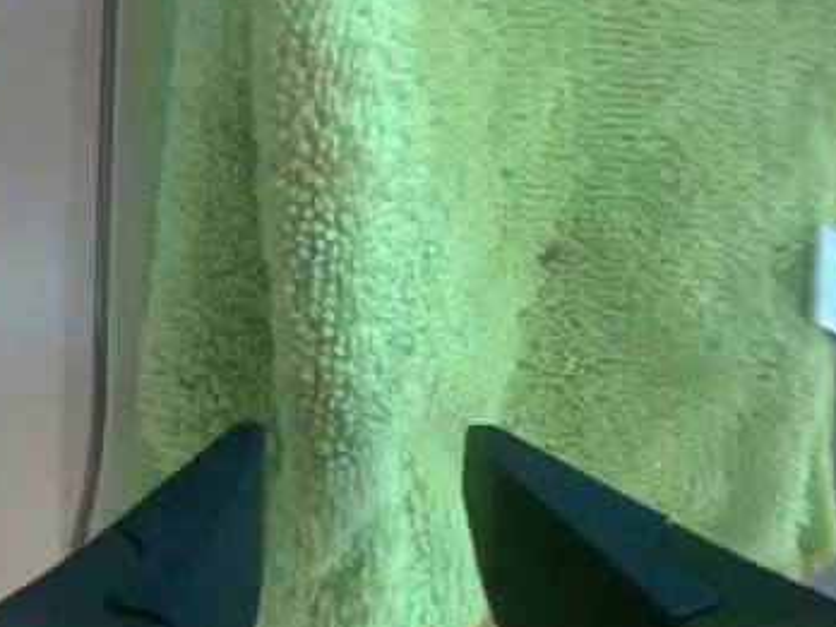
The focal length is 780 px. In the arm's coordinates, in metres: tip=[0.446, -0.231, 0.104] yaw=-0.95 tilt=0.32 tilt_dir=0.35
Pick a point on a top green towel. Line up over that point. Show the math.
Top green towel: at (556, 207)
Where the gripper would land: (377, 447)
Gap right in the image ≈ 0.042 m
Gap up in the image ≈ 0.039 m
Image right, in the arm's axes = (cos(yaw), sin(yaw)) = (cos(-0.95), sin(-0.95)) = (0.582, -0.813)
Image up, in the arm's axes = (-sin(yaw), cos(yaw)) = (0.813, 0.582)
Move = gap right × image right + gap up × image up = 0.042 × (0.582, -0.813) + 0.039 × (0.813, 0.582) = (0.056, -0.011) m
New position = tip + move = (0.446, -0.231) + (0.056, -0.011) = (0.502, -0.242) m
Distance to move = √(0.056² + (-0.011)²) = 0.057 m
Lined up to begin with (within 0.02 m)? 0.057 ≥ 0.02, so no
